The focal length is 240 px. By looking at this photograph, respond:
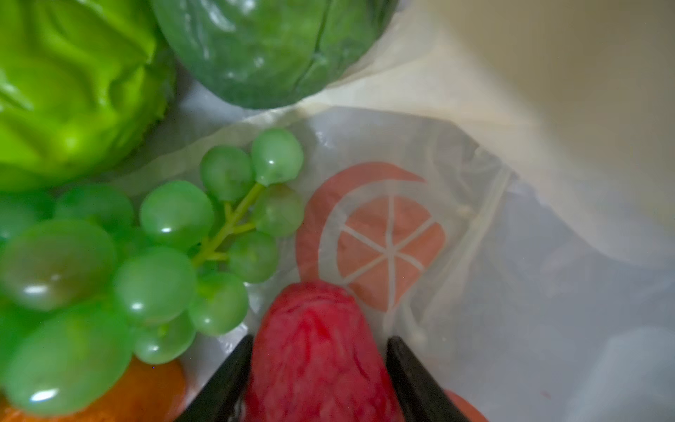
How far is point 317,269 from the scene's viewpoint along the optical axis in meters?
0.098

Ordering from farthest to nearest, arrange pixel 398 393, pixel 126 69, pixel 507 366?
pixel 507 366, pixel 398 393, pixel 126 69

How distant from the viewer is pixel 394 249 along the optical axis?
9.9 cm

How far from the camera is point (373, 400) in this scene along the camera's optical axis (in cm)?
6.8

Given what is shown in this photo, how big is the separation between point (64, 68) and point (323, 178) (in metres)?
0.074

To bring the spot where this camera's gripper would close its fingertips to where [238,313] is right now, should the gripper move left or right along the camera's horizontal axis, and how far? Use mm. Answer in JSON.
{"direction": "left", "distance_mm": 27}

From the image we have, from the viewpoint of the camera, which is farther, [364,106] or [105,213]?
[364,106]

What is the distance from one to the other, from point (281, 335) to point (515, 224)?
0.339ft

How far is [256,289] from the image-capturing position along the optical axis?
0.321 feet

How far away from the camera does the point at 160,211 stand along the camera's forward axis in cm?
6.7

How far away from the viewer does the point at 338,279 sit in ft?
0.322

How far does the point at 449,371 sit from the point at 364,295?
49 millimetres

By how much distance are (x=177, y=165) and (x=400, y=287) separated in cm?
10.3

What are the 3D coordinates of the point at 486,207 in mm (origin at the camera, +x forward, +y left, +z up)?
(99, -69, 2)

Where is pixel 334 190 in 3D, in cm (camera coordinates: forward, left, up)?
(9.7, -0.4, 0.8)

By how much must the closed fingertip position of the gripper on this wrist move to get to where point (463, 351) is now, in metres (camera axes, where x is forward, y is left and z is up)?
(0.007, -0.061, -0.006)

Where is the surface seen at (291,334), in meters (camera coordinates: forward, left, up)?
(0.076, 0.010, -0.037)

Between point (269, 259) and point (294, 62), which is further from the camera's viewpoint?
point (269, 259)

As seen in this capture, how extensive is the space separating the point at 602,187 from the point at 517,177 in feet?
0.123

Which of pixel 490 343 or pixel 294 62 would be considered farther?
pixel 490 343

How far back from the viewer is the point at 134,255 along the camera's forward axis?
62 millimetres

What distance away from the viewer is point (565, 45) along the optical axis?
98 millimetres

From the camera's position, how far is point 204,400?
61 millimetres

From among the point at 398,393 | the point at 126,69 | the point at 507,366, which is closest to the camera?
the point at 126,69

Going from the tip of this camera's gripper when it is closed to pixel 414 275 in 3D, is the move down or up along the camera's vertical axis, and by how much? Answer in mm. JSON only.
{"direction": "up", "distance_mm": 25}

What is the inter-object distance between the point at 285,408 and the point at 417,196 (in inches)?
3.22

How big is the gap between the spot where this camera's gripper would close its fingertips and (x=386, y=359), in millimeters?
27
